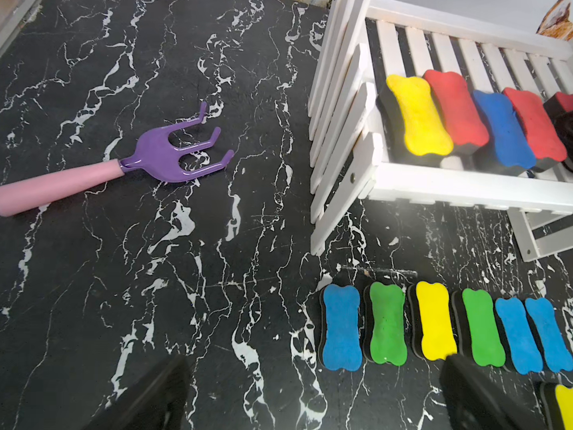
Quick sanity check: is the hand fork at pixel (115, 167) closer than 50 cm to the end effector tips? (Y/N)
Y
